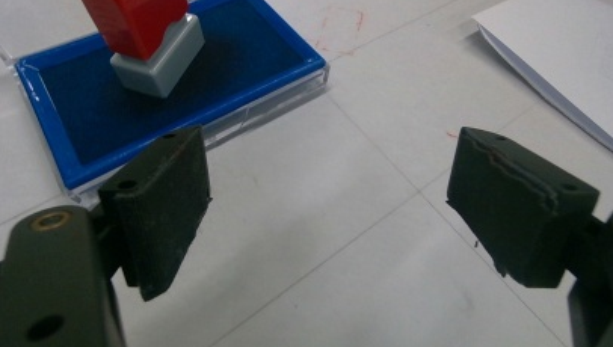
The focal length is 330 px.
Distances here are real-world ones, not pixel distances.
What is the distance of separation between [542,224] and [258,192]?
110 mm

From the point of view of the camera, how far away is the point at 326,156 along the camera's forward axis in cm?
16.4

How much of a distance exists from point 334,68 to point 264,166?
0.077 m

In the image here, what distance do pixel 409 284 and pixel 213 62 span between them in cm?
14.3

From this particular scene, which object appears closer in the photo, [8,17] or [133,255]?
[133,255]

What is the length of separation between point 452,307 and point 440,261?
1.9 centimetres

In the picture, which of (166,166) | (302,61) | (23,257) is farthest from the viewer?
(302,61)

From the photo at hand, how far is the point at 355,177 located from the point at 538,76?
127mm

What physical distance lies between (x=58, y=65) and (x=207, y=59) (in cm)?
7.4

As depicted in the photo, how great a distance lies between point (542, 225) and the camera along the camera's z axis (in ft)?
0.231

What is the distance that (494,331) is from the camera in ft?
0.422

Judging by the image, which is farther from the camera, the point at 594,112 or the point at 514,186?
the point at 594,112

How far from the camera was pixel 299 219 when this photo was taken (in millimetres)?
147

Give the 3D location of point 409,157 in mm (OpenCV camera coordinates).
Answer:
(53, -8, 166)

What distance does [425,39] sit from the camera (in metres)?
0.210

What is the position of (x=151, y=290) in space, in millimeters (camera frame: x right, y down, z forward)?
(-35, 27, 74)

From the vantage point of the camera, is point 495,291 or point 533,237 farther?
point 495,291

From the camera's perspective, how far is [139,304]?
0.127 meters

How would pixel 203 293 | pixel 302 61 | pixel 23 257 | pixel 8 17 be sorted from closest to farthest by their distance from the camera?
pixel 23 257, pixel 203 293, pixel 302 61, pixel 8 17

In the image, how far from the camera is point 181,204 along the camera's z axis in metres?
0.085

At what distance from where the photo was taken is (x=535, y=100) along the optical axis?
19.0 centimetres

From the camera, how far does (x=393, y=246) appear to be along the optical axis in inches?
5.64

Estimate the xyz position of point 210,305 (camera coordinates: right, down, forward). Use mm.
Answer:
(-38, 52, 128)
